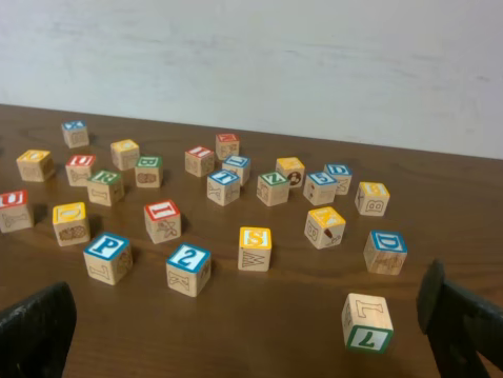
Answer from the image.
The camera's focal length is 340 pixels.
Which way, right or left in the image, would the cube at (187,264) be shoved if the yellow block at (68,212) were pushed straight into it?
=> right
If the yellow block at (68,212) tows the cube at (187,264) behind it, which way is the pair heading in the image, right or left?
=> left
